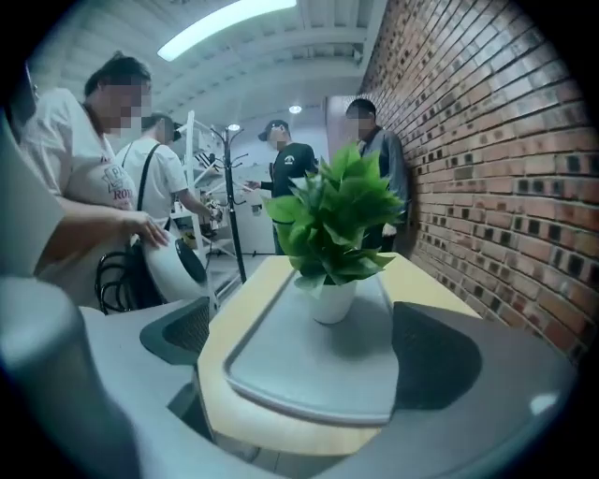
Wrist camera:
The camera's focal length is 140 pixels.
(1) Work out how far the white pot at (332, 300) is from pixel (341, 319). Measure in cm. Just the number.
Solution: 7
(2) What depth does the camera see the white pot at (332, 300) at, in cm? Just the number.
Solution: 24
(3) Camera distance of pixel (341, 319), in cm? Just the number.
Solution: 27
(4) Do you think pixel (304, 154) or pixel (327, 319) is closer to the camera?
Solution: pixel (327, 319)
